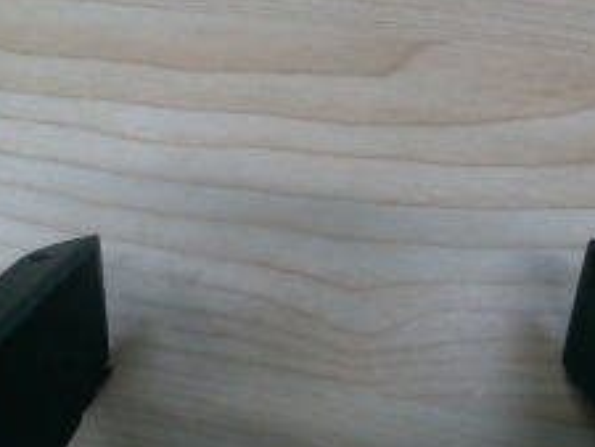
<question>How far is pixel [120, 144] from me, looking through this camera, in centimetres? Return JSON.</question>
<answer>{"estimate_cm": 12.3}</answer>
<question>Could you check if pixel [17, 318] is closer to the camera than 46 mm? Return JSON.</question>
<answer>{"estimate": false}</answer>
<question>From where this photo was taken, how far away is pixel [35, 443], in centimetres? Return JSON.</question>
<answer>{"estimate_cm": 6.8}</answer>
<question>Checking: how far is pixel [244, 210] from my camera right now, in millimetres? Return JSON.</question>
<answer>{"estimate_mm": 116}</answer>
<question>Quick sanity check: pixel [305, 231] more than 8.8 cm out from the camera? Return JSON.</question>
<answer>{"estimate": true}</answer>
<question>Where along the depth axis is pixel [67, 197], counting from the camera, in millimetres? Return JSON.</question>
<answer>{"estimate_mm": 117}</answer>
